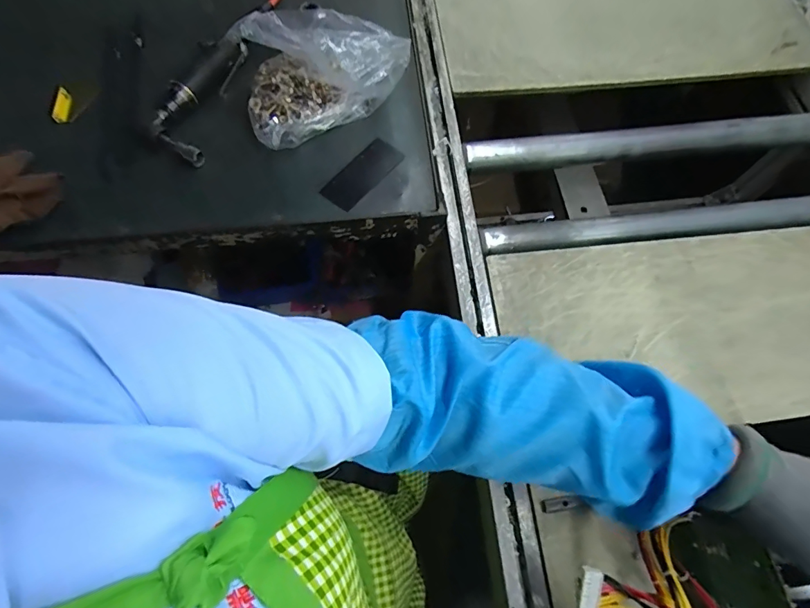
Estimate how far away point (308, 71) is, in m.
0.51
